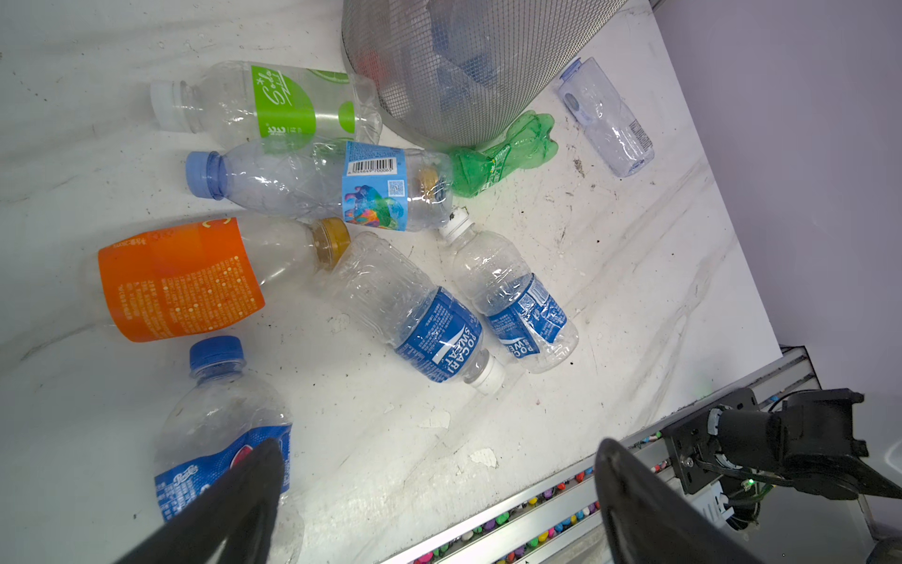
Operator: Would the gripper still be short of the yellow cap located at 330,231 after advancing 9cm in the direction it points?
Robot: yep
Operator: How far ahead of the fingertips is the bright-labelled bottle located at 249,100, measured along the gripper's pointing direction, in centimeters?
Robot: approx. 20.6cm
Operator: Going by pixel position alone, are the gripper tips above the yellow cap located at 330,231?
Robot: nope
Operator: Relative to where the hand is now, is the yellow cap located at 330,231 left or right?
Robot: left
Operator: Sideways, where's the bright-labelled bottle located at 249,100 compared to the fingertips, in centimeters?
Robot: left: 14.0cm
